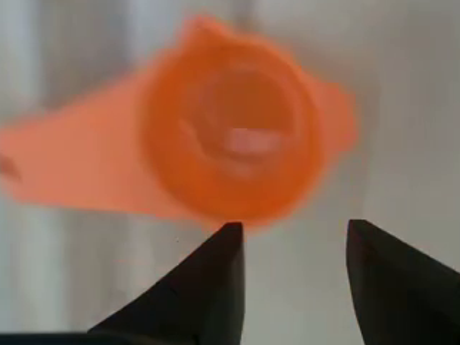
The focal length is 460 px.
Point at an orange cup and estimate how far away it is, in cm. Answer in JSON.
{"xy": [205, 143], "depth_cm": 16.2}
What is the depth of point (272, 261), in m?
0.184
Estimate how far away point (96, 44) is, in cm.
16.6
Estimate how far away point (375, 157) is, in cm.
16.9
